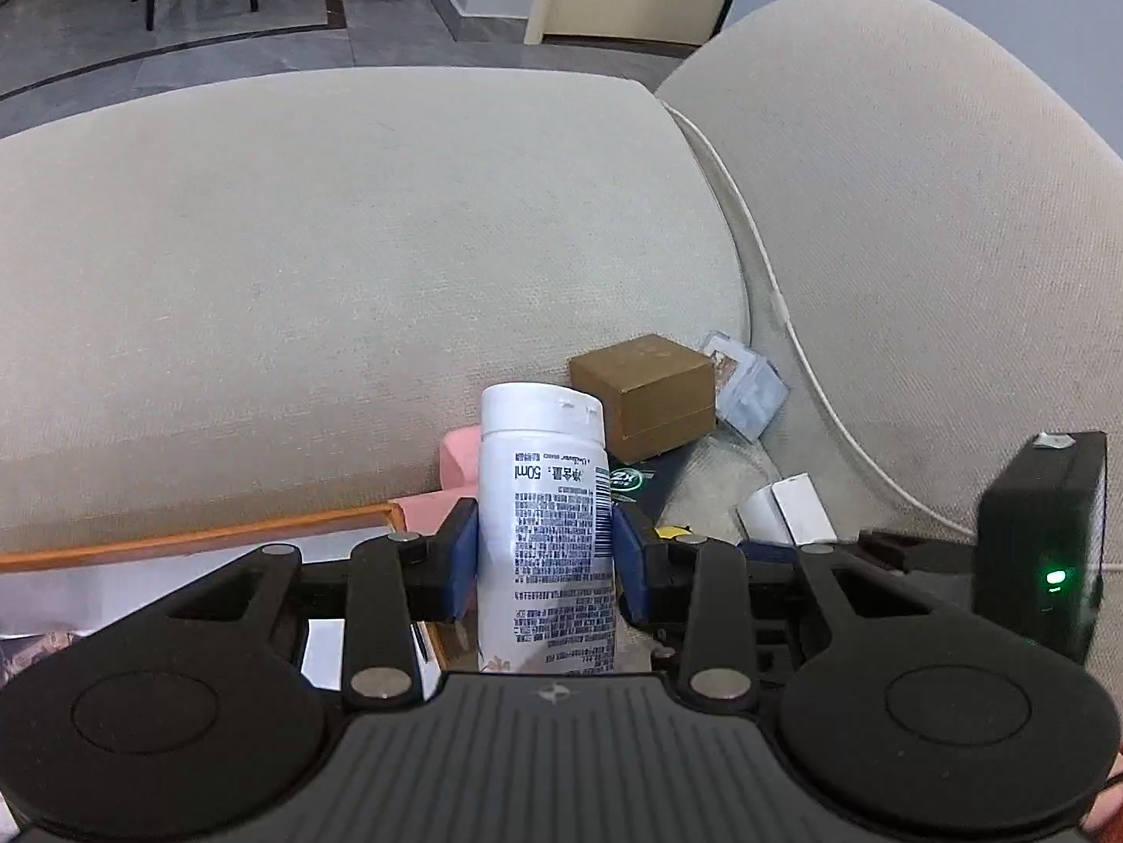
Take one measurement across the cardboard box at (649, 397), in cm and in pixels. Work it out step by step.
True size ≈ 6.4 cm
Edges: (630, 341), (667, 450)
Size in pixels = √((667 − 630)² + (450 − 341)²) = 115 px
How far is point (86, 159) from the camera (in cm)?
24.2
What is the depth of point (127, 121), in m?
0.26
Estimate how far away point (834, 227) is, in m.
0.32
